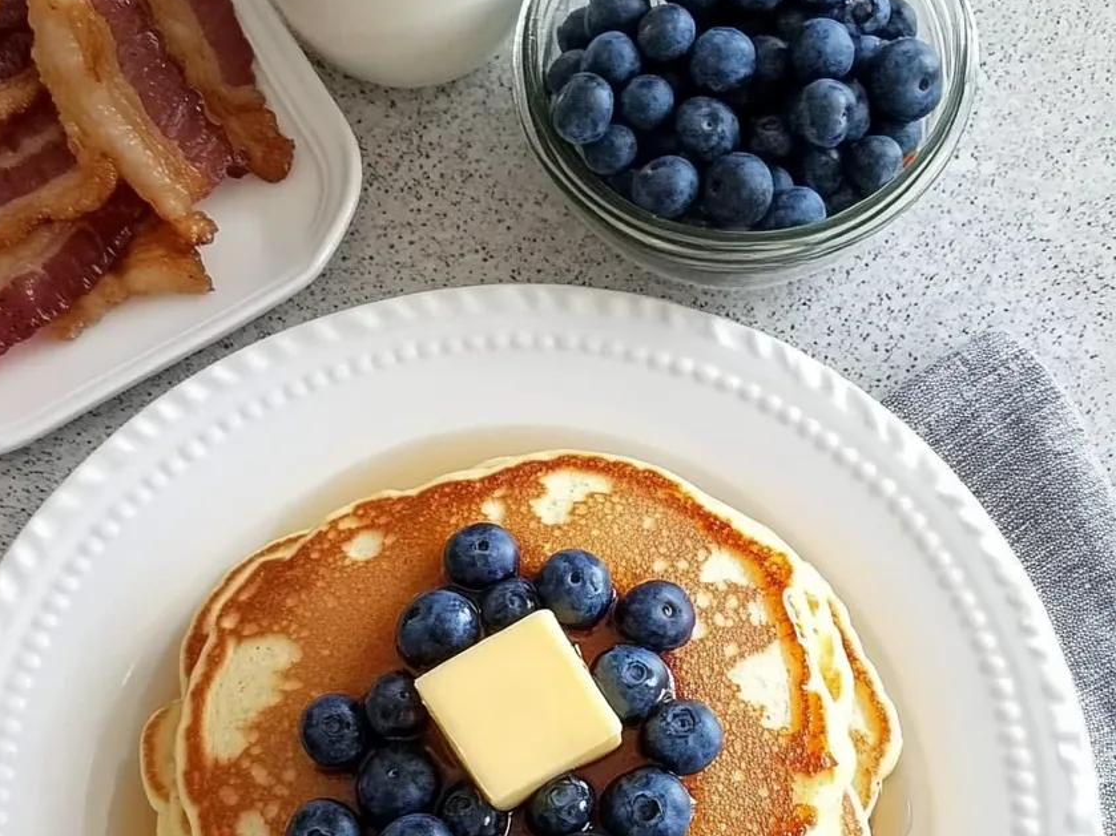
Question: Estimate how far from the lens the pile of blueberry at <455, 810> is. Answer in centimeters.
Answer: 43.4 cm.

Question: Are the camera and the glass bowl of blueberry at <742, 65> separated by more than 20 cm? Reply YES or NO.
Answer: YES.

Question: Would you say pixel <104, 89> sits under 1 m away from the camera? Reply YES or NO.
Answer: YES.

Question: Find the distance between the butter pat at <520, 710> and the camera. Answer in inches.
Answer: 16.7 in.

